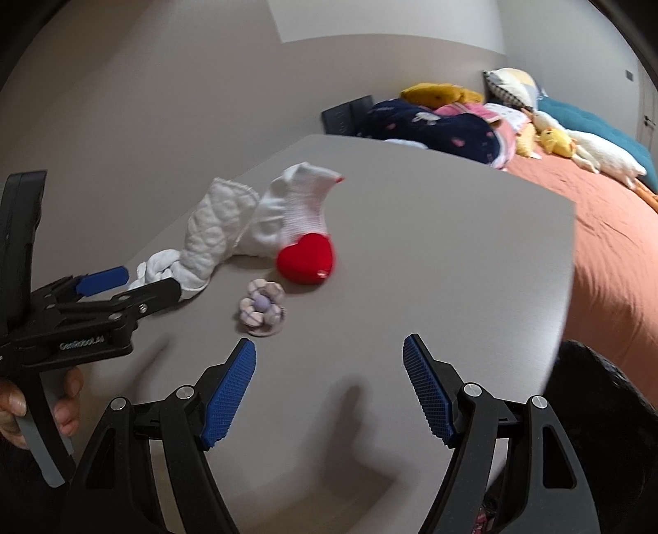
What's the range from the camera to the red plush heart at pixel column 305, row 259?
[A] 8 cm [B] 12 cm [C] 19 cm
C

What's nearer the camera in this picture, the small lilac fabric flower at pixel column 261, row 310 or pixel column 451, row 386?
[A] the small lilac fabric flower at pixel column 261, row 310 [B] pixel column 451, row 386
B

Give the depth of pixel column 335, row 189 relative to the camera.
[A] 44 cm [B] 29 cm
B

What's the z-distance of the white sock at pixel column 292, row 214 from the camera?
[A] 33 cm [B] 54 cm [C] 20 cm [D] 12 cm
C

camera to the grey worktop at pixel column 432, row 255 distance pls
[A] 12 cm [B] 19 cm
B

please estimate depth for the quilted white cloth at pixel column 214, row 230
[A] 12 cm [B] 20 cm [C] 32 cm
B

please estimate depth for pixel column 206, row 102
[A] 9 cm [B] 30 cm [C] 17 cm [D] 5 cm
B

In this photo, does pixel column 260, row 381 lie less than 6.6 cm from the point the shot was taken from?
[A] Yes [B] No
B

